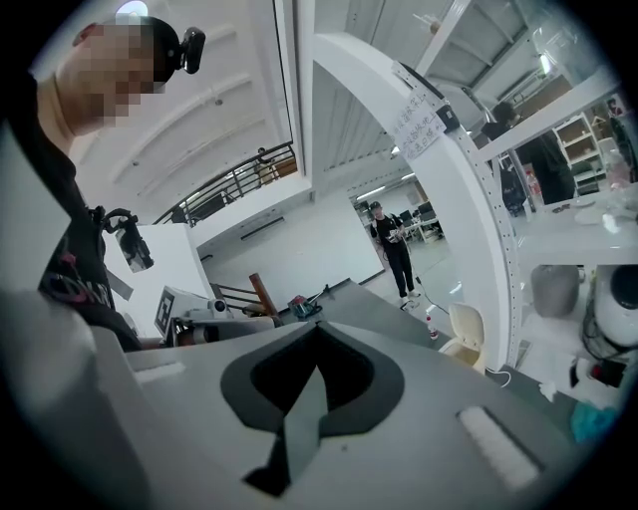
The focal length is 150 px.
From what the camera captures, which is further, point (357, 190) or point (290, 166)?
point (357, 190)

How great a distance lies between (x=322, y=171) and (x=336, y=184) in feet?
5.228

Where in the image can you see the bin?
(465,334)

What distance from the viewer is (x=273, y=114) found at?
349.7 cm

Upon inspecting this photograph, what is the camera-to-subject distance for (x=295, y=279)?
4.056 m

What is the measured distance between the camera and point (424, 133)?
0.449 metres

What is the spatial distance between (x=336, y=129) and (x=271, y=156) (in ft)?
6.446

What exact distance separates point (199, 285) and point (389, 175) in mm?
6100

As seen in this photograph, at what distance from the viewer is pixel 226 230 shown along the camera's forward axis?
2784 mm

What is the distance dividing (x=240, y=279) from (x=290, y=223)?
2089 mm

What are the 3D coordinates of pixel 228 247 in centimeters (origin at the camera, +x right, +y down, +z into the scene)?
(-251.5, -5.8, 385.3)

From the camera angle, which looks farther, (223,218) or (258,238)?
(258,238)

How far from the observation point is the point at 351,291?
3.272 m

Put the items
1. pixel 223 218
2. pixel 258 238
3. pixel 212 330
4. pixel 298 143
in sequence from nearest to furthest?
pixel 212 330 < pixel 298 143 < pixel 223 218 < pixel 258 238

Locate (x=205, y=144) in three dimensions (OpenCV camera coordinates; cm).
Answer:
(-355.7, -330.7, 350.7)

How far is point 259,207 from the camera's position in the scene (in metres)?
2.817

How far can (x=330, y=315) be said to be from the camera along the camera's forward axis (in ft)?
8.542

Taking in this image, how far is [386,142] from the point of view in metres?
2.707
